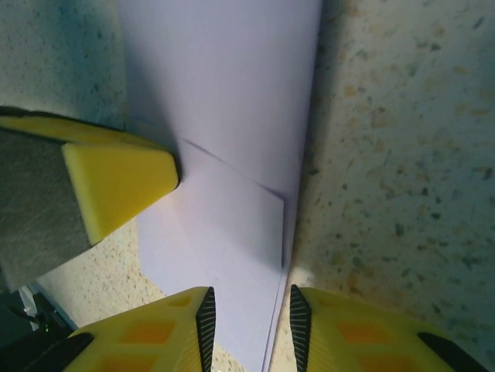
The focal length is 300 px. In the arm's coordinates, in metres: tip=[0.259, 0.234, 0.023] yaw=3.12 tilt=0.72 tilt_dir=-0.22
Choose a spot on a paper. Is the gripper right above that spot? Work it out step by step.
Paper: at (220, 70)
Going straight down, the gripper lands at: (283, 277)
Offset right in the picture ≈ -0.024 m
Offset up in the picture ≈ 0.067 m
Picture right, in the arm's axes = (cos(yaw), sin(yaw)) = (cos(3.12), sin(3.12)) = (-1.000, 0.022)
Picture up, in the arm's axes = (-sin(yaw), cos(yaw)) = (-0.022, -1.000)
Move = offset right × picture right + offset up × picture up = -0.024 × (-1.000, 0.022) + 0.067 × (-0.022, -1.000) = (0.023, -0.068) m
Goal = tip + move = (0.259, 0.234) + (0.023, -0.068) = (0.282, 0.166) m
Length of the move = √(0.023² + (-0.068)²) = 0.072 m
Lined up (within 0.02 m)? 0.072 ≥ 0.02, so no
